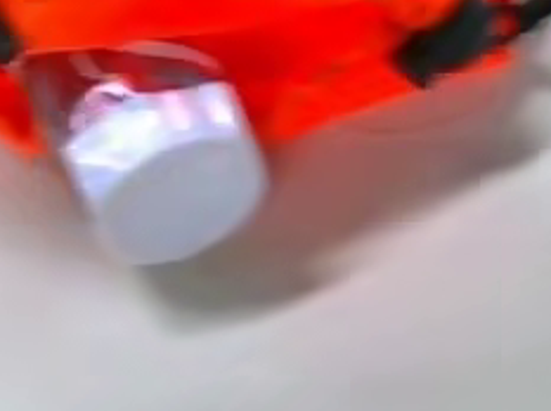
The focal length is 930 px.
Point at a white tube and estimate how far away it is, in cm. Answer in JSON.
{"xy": [150, 161], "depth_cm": 15.1}
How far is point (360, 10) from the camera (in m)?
0.168
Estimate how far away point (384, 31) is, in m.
0.174
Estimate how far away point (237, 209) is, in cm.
16.5
